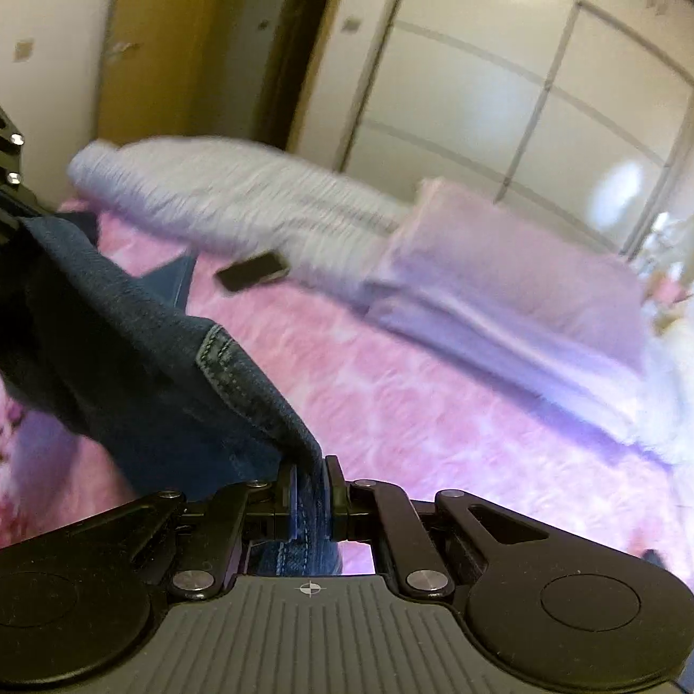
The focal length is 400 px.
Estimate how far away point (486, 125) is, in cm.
155.7
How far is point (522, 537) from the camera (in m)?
0.066
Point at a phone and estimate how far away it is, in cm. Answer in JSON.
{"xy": [252, 271], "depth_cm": 86.4}
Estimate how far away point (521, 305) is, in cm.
72.5
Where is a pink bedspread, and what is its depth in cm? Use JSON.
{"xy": [418, 417], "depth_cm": 71.4}
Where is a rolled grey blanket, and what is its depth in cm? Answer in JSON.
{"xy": [226, 198], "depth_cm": 93.2}
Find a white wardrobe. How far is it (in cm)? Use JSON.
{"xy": [551, 91], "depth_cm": 130.9}
